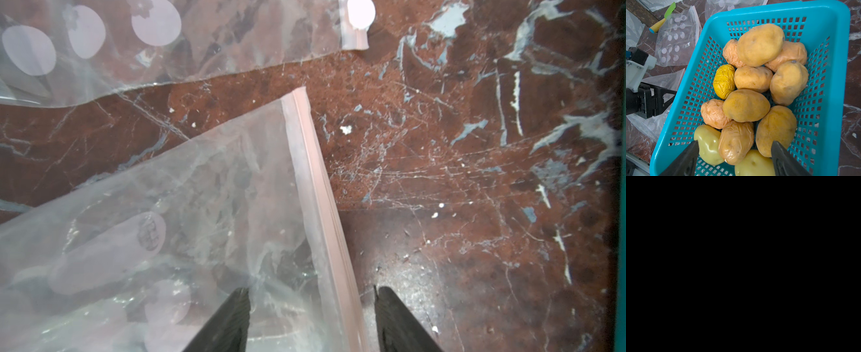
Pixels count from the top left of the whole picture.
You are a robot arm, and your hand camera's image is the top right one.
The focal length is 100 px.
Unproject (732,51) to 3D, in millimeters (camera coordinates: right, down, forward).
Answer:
(-28, -85, 245)

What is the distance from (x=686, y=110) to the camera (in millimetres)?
198

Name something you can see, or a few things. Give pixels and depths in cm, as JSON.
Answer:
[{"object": "teal basket", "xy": [834, 76], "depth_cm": 13.8}, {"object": "potatoes", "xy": [745, 105], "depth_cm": 17.6}]

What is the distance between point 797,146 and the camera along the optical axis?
174mm

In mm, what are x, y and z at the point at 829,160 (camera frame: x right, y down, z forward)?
(94, 75, 119)

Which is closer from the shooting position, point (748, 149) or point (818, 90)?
point (818, 90)

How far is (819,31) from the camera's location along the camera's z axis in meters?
0.20

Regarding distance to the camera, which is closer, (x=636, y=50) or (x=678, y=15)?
(x=636, y=50)

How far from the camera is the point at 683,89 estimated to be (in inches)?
7.60

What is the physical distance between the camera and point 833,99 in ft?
0.43

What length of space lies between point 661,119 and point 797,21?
471 millimetres

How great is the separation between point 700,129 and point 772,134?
147mm

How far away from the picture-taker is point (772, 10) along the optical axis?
19.9 centimetres

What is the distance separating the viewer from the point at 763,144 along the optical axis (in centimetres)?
17.3

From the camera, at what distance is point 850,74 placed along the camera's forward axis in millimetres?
229

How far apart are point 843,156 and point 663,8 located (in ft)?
3.08

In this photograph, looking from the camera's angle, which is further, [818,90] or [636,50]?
[636,50]

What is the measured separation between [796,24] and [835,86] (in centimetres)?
13.3
